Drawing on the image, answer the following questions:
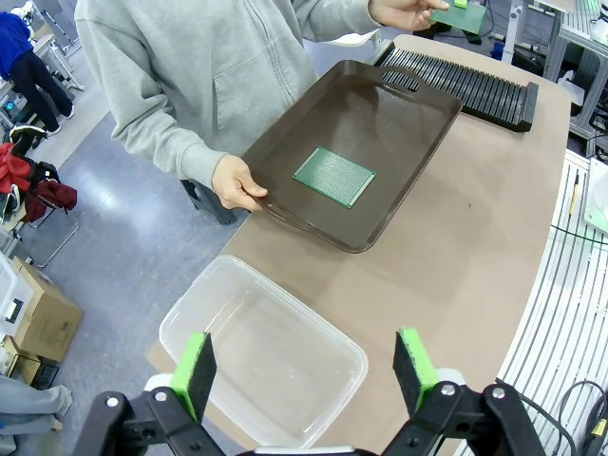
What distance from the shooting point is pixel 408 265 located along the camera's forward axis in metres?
0.621

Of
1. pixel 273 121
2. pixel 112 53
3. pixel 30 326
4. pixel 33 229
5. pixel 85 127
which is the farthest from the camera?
pixel 85 127

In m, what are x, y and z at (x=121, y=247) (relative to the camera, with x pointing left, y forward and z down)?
(1.139, 1.925, 0.093)

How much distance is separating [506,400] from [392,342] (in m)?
0.506

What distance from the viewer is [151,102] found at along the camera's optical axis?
571mm

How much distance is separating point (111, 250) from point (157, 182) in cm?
53.7

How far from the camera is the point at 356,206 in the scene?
1.796 ft

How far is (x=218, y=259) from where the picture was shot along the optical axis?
0.592m

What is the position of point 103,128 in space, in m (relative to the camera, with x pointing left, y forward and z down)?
(1.828, 2.646, -0.943)

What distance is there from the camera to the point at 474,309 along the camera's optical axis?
0.554m

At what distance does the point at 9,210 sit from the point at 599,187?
113.12 inches

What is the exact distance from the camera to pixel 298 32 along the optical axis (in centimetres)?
68.3

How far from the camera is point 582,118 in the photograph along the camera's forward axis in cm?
148.9

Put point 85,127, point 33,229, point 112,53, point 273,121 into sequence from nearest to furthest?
point 112,53 → point 273,121 → point 33,229 → point 85,127

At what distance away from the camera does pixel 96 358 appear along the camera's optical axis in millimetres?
1596

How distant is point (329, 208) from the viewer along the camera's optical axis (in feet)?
1.833

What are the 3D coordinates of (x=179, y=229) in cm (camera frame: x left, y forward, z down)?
(72.4, 189.6, -1.8)

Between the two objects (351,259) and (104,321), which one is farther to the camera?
(104,321)

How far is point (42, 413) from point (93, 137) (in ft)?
7.685

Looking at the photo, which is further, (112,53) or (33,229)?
(33,229)

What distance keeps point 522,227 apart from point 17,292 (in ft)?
7.194

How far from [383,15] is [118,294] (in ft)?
6.207

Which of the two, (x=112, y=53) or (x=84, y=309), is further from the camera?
(x=84, y=309)
